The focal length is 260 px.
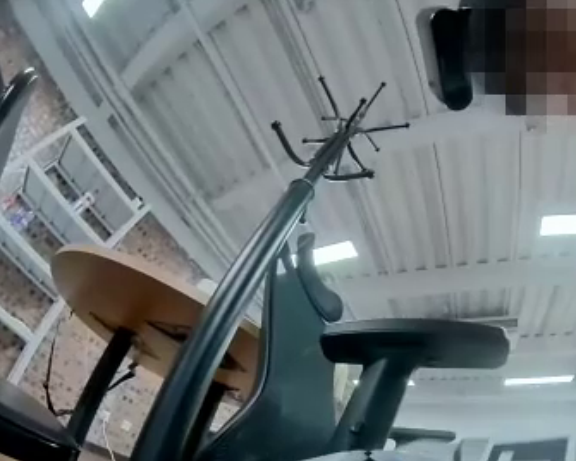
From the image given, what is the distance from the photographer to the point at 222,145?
2.981m

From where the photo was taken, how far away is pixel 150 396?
2.304 meters

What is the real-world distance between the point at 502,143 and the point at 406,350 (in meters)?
2.523

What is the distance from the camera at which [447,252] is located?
2678 mm

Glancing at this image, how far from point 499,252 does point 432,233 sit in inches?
33.16

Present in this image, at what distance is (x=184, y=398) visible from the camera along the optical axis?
233mm

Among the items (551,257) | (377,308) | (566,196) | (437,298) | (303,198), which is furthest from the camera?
(377,308)

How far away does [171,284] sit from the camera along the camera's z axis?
48.0cm

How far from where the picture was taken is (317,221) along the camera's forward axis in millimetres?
3119

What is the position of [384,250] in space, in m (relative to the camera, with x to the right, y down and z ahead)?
(1.150, 0.202, 3.021)

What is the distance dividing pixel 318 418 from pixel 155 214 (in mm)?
3055

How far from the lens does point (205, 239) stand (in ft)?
10.983

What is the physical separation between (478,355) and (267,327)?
374 millimetres

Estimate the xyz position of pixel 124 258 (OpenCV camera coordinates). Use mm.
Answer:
(-322, 38, 505)

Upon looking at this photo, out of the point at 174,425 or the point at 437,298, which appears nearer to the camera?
the point at 174,425

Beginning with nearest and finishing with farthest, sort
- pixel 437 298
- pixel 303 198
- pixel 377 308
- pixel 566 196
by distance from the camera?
pixel 303 198
pixel 566 196
pixel 437 298
pixel 377 308

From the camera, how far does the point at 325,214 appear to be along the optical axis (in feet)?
9.960

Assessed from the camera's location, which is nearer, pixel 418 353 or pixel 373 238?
pixel 418 353

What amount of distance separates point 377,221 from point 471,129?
136.5 cm

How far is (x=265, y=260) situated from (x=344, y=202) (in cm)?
256.9

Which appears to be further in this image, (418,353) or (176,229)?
(176,229)

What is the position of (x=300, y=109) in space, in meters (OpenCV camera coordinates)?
(0.074, -1.125, 2.491)

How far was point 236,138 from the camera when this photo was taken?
288.7 cm
